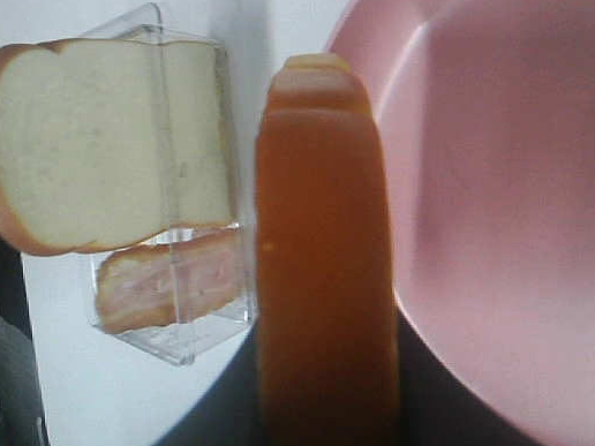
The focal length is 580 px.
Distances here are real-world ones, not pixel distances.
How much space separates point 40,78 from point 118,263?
93 millimetres

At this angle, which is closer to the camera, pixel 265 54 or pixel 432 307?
pixel 432 307

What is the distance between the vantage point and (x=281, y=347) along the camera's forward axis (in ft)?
0.257

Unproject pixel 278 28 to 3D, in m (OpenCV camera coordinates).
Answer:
(-0.010, -0.100, 0.294)

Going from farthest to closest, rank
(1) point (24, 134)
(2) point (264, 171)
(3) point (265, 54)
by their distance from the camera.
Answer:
(3) point (265, 54)
(1) point (24, 134)
(2) point (264, 171)

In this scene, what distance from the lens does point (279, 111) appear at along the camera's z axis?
8.4 cm

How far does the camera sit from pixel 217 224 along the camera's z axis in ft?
1.090

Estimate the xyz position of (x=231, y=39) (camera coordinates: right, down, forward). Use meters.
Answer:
(-0.037, -0.104, 0.325)

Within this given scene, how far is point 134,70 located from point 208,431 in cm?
24.4

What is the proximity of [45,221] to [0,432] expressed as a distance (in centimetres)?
366.2

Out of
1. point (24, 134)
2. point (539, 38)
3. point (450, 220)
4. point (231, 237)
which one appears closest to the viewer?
point (539, 38)

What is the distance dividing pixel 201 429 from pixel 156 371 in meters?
0.404

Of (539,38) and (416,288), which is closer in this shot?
(539,38)

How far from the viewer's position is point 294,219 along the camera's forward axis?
79mm

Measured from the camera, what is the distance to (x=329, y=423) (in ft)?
0.254

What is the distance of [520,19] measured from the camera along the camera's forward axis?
19.5 cm

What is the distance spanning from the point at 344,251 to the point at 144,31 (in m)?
0.253

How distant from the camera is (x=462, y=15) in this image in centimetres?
20.8

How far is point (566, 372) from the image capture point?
20.3cm

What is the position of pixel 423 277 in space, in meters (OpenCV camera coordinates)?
(0.053, 0.023, 0.242)

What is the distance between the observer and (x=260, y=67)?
310 millimetres

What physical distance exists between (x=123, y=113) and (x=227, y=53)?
0.077 m

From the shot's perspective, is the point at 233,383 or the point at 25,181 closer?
the point at 233,383
